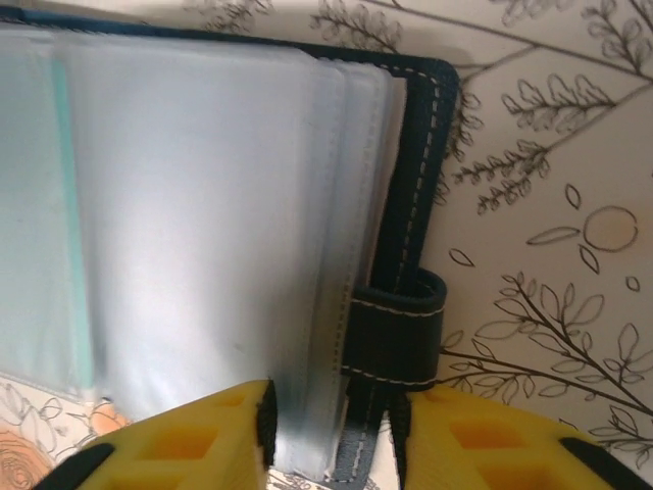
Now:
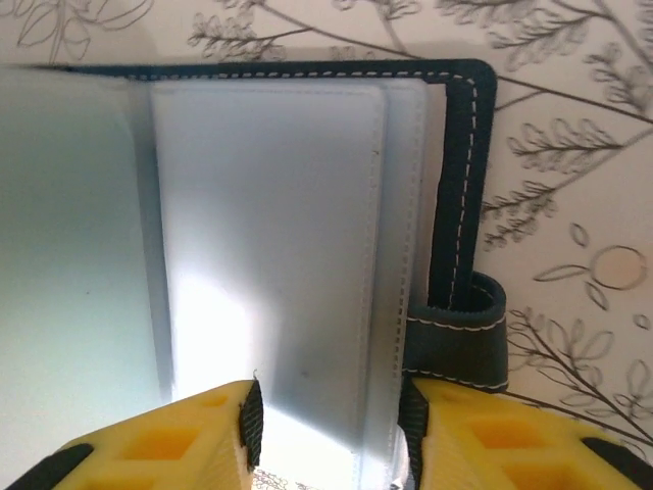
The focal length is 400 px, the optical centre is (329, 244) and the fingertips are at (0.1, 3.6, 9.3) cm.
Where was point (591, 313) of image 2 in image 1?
[583, 277]
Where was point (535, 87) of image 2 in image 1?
[530, 42]
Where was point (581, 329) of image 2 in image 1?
[573, 293]
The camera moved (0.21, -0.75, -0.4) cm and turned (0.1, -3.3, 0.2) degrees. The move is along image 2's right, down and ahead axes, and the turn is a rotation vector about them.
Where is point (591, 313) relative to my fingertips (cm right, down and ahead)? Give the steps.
In image 1: (583, 277)
Lens distortion: small
Corrected for the turn = (583, 277) rotated by (-0.1, 3.3, -0.2) degrees = (617, 278)
Shift in y = 278 − 313 = -35 px
Pixels from centre = 278 − 244 = 34 px
Depth = (focal length × move down − pixels from centre × move ahead) ÷ shift = (400 × (-0.75) − 34 × (-0.4)) ÷ (-35) = (-300 − (-13.6)) ÷ (-35) = -286.4 ÷ (-35) = 8.2 cm
Right of the camera = (x − centre x) × depth ÷ focal length = (591 − 329) × 8.2 ÷ 400 = 5.4 cm
Down from the camera = (y − centre y) × depth ÷ focal length = (313 − 244) × 8.2 ÷ 400 = 1.4 cm
Offset = (right, down, depth) − fingertips = (5.4, 1.4, 8.2) − (0.1, 3.6, 9.3) = (5.3, -2.2, -1.1) cm
Is that point where the fingertips would close? no
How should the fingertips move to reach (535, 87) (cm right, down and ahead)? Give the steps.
In image 1: (530, 42)
Lens distortion: small
Corrected for the turn = (530, 42) rotated by (-0.1, 3.3, -0.2) degrees = (559, 36)
Shift in y = 36 − 87 = -51 px
Pixels from centre = 36 − 244 = -208 px
Depth = (focal length × move down − pixels from centre × move ahead) ÷ shift = (400 × (-0.75) − (-208) × (-0.4)) ÷ (-51) = (-300 − 83.2) ÷ (-51) = -383.2 ÷ (-51) = 7.5 cm
Right of the camera = (x − centre x) × depth ÷ focal length = (535 − 329) × 7.5 ÷ 400 = 3.9 cm
Down from the camera = (y − centre y) × depth ÷ focal length = (87 − 244) × 7.5 ÷ 400 = -2.9 cm
Offset = (right, down, depth) − fingertips = (3.9, -2.9, 7.5) − (0.1, 3.6, 9.3) = (3.8, -6.5, -1.8) cm
Is that point where the fingertips would close? no
